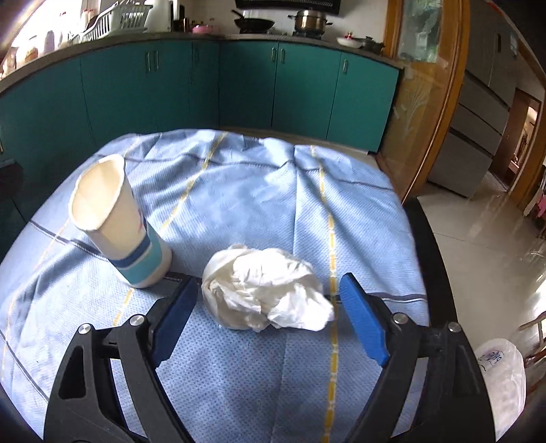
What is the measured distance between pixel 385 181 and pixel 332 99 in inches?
48.99

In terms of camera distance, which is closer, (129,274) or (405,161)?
(129,274)

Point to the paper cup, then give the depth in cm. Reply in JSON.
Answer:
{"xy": [116, 218], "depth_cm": 8.2}

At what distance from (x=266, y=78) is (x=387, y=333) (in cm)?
152.0

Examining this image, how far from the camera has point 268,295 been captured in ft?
0.341

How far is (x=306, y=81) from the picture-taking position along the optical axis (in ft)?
3.813

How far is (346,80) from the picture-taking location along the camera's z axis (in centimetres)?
109.3

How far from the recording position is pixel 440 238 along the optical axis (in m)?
0.893

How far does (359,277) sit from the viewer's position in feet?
0.502

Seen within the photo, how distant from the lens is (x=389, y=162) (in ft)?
3.942

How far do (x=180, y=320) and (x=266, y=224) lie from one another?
4.73 inches

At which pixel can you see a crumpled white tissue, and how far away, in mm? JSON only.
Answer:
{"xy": [263, 290], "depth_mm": 104}

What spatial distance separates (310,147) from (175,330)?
305 millimetres

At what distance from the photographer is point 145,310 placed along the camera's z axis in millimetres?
121

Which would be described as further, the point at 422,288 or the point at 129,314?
the point at 422,288

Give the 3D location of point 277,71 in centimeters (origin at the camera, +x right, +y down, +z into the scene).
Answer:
(4.7, -99.9, 114.4)

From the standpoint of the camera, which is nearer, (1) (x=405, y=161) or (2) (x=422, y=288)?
(2) (x=422, y=288)

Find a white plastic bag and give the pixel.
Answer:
[502,378]

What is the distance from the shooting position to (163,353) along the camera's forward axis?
6.3 cm

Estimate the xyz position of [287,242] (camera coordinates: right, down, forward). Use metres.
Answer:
(0.014, 0.018, 0.177)
